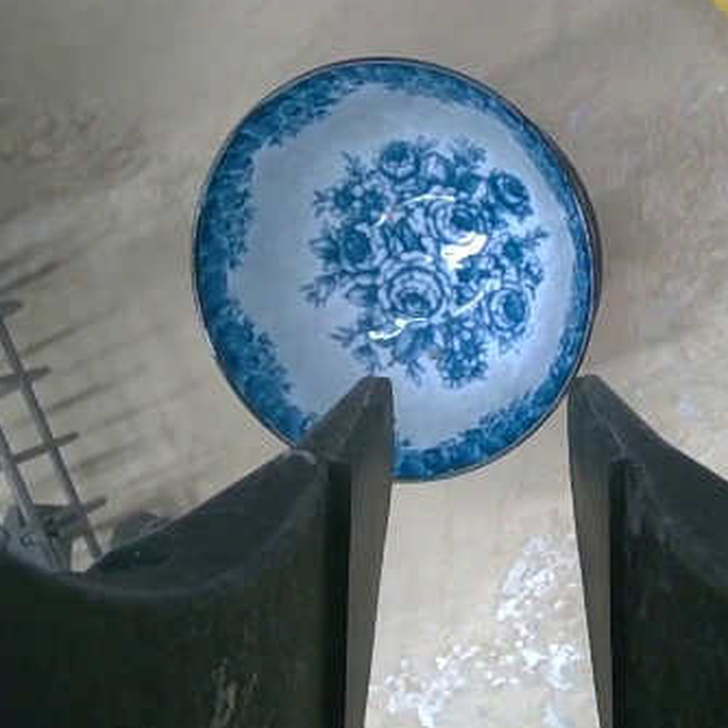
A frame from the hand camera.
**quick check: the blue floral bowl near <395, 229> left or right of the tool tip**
left

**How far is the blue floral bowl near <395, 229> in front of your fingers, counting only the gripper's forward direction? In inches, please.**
4.4 inches

